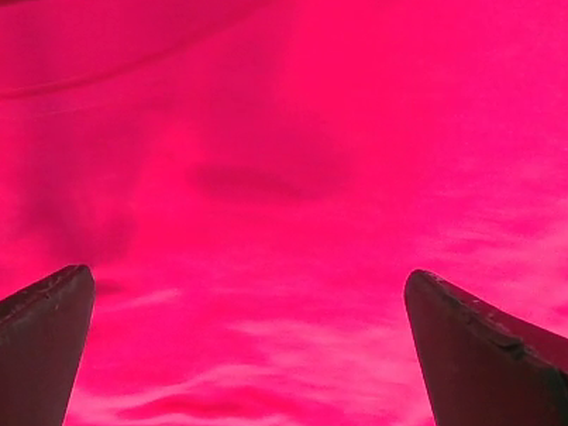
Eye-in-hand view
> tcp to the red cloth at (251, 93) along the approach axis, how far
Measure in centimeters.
3.2 cm
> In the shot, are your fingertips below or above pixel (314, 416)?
above
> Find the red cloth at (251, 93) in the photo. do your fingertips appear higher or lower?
lower
